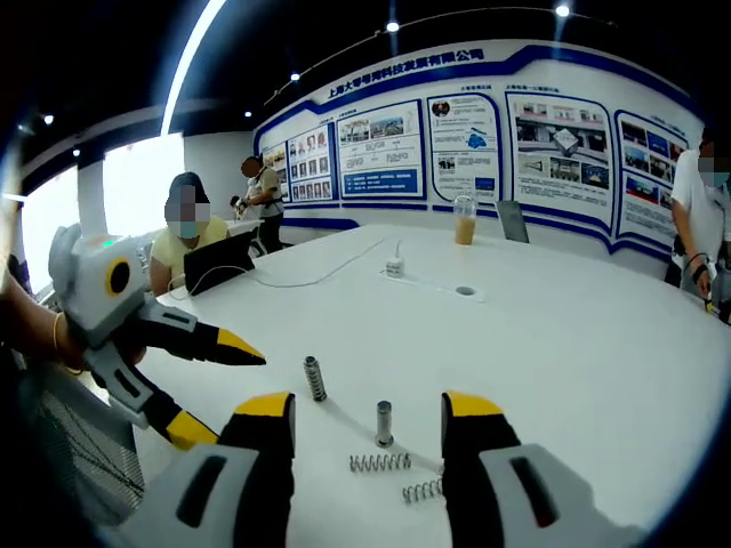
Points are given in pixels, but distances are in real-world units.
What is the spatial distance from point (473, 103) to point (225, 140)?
4337mm

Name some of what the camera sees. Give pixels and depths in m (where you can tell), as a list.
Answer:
- wall boards (458, 126): 1.725 m
- blue Chinese heading (416, 58)

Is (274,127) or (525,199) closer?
(525,199)

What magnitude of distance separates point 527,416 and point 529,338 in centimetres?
15.4

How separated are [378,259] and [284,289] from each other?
11.27 inches

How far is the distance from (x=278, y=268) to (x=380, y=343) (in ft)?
1.499

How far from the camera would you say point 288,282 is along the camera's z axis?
566mm

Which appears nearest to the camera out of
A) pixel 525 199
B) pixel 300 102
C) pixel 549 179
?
pixel 549 179

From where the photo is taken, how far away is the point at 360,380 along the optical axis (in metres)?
0.267

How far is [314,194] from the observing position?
3279 millimetres

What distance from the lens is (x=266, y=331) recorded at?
14.55 inches

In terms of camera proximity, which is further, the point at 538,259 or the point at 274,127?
the point at 274,127

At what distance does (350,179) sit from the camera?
2769mm

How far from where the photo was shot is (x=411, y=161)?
2180mm

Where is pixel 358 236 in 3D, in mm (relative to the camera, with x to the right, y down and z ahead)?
(-48, -188, 983)

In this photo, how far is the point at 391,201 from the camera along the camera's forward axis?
252.6 centimetres

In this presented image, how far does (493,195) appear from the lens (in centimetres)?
180.5

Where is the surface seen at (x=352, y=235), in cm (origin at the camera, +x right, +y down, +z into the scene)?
(-7.4, -20.1, 102.5)
